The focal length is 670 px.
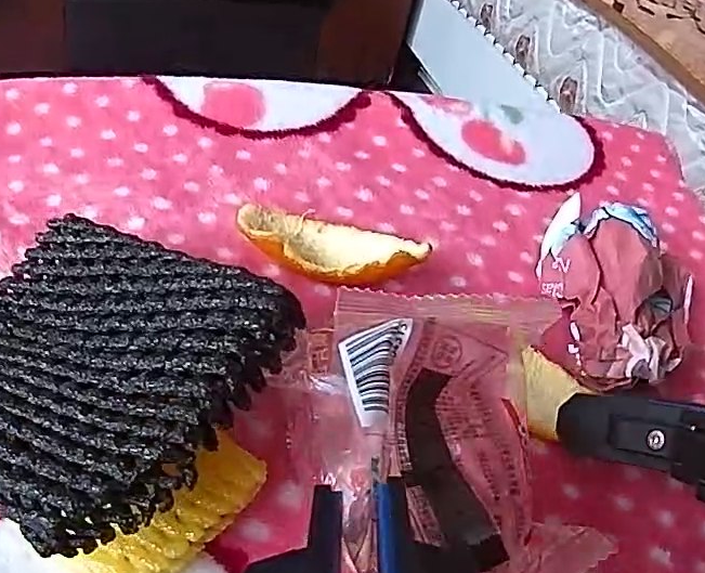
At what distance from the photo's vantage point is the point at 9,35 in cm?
118.2

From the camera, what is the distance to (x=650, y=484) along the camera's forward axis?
0.668ft

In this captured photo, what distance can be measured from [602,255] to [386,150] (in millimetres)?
120

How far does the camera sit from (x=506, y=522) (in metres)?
0.134

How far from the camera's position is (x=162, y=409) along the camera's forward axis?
0.148m

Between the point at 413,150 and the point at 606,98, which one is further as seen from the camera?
the point at 606,98

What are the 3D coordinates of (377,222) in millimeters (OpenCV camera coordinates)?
(10, -26, 275)

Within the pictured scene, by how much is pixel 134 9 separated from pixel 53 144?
3.610 ft

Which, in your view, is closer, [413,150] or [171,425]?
[171,425]

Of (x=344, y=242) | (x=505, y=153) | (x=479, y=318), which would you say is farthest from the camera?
(x=505, y=153)

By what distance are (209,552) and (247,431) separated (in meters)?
0.040

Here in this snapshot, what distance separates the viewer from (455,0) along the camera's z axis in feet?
4.027

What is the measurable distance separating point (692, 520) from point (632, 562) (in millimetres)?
34

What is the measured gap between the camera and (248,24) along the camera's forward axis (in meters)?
1.291

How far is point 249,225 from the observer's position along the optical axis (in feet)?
0.802

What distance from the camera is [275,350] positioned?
0.160 m

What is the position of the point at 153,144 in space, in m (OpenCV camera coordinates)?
(-0.087, -0.063, 0.281)
